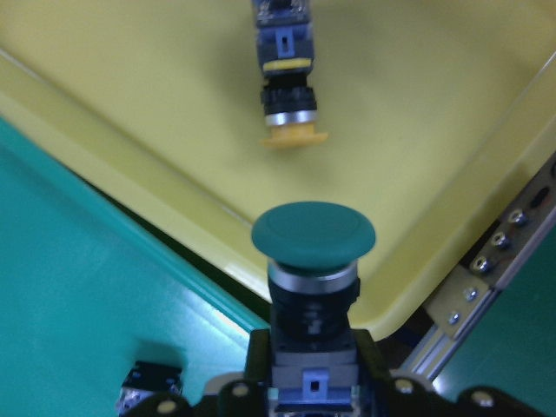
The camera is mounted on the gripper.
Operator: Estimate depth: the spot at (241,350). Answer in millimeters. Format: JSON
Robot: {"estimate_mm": 275}
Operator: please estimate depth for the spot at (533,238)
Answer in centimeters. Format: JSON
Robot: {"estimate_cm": 18.6}
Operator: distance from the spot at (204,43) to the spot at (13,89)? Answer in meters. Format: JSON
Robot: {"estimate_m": 0.107}
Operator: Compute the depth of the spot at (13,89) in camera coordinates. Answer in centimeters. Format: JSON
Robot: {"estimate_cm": 21.9}
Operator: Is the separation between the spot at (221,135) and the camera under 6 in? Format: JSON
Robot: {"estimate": false}
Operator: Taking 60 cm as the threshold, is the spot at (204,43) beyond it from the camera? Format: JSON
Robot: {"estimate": false}
